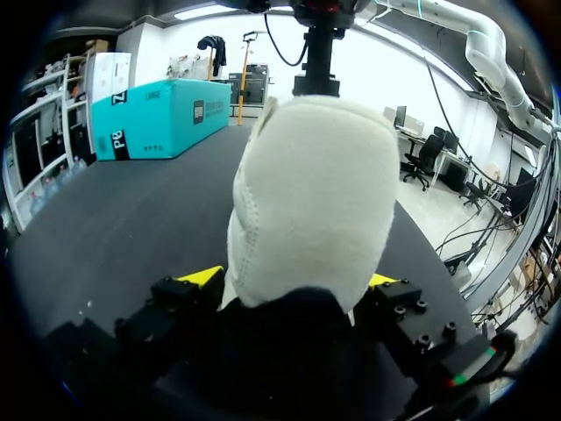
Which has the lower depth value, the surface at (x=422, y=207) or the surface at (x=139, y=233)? In the comparison between the surface at (x=422, y=207) and the surface at (x=139, y=233), the closer to the camera is the surface at (x=139, y=233).
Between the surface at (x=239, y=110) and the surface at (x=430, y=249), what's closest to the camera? Of the two, the surface at (x=239, y=110) and the surface at (x=430, y=249), the one nearest the camera is the surface at (x=430, y=249).
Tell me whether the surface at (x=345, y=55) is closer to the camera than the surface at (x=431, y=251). no
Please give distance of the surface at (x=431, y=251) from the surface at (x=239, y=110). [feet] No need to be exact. The distance separating the surface at (x=431, y=251) and the surface at (x=239, y=110) is roughly 8 feet.
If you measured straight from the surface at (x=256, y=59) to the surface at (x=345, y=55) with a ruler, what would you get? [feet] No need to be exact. The surface at (x=345, y=55) lies at a distance from the surface at (x=256, y=59) of about 5 feet.
